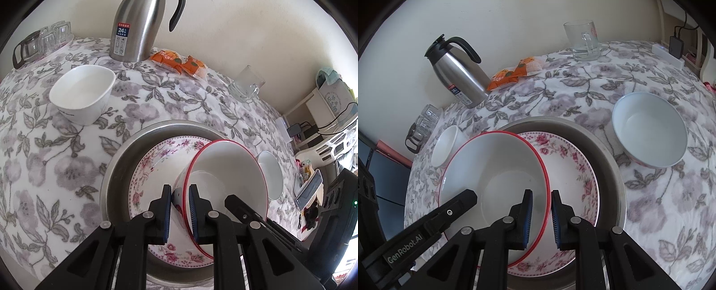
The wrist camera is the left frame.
Input: I want to know how far the round metal tray near column 125, row 155 is from the camera. Round it.
Output: That's 15cm.
Input: Which is farther out, pixel column 88, row 197 or the square white bowl near column 83, row 93?
Output: I think the square white bowl near column 83, row 93.
Input: Please determine how far apart pixel column 234, row 192 and the round metal tray near column 125, row 155 are. Round it.
Output: That's roughly 14cm.
